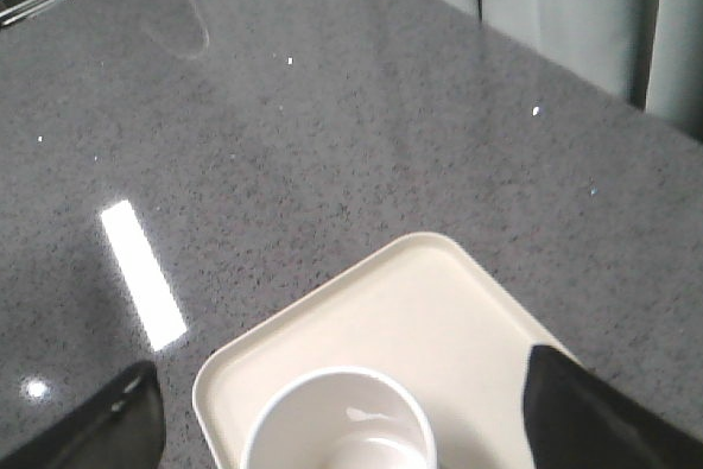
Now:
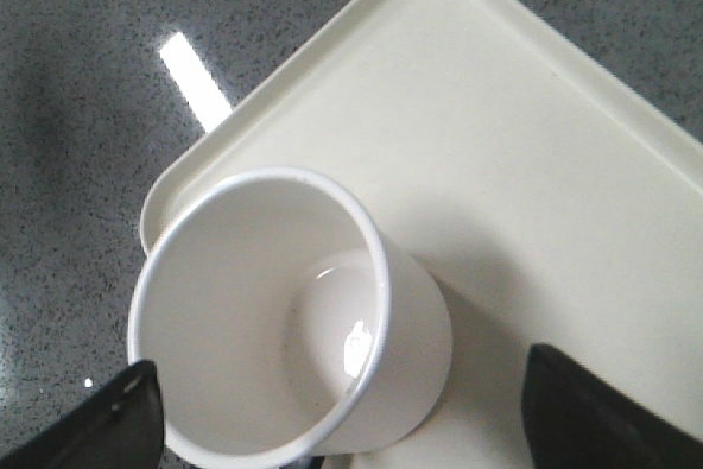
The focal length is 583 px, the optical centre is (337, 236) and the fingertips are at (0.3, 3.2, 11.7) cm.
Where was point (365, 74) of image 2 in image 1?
[381, 302]
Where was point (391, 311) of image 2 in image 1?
[436, 468]
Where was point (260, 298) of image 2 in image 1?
[304, 460]
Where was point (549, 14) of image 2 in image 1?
[507, 287]
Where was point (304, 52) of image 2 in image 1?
[333, 283]
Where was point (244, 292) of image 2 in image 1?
[296, 453]
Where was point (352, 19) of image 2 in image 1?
[370, 265]
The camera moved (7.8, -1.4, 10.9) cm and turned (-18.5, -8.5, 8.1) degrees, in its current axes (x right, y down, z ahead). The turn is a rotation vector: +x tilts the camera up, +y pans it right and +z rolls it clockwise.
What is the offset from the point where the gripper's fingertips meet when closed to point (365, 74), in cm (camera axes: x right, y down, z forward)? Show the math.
Same point in image 1: (381, 302)
Lens distortion: small
Corrected for the turn = (381, 302) rotated by (18.5, 8.5, -8.1) degrees = (467, 98)
Parallax in x = 467 - 365 = 102 px
Pixels from centre = 467 - 337 = 130 px
Depth = (focal length × move right - pixels from centre × move ahead) / parallax = (583 × 7.8 - 130 × 10.9) / 102 = (4547.4 - 1417) / 102 = 3130.4 / 102 = 30.7 cm
Right of the camera = (x - centre x) × depth / focal length = (365 - 337) × 30.7 / 583 = 1.5 cm
Down from the camera = (y - centre y) × depth / focal length = (74 - 236) × 30.7 / 583 = -8.5 cm
Offset = (right, down, depth) - fingertips = (1.5, -8.5, 30.7) - (0.3, 3.2, 11.7) = (1.2, -11.7, 19.0) cm
If I closed now, would that point be between the fingertips? no
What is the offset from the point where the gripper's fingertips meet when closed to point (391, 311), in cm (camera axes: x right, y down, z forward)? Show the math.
Same point in image 1: (436, 468)
Lens distortion: small
Corrected for the turn = (436, 468) rotated by (18.5, 8.5, -8.1) degrees = (537, 252)
Parallax in x = 537 - 391 = 146 px
Pixels from centre = 537 - 337 = 200 px
Depth = (focal length × move right - pixels from centre × move ahead) / parallax = (583 × 7.8 - 200 × 10.9) / 146 = (4547.4 - 2180) / 146 = 2367.4 / 146 = 16.2 cm
Right of the camera = (x - centre x) × depth / focal length = (391 - 337) × 16.2 / 583 = 1.5 cm
Down from the camera = (y - centre y) × depth / focal length = (311 - 236) × 16.2 / 583 = 2.1 cm
Offset = (right, down, depth) - fingertips = (1.5, 2.1, 16.2) - (0.3, 3.2, 11.7) = (1.2, -1.1, 4.5) cm
If I closed now, would that point be between the fingertips? no
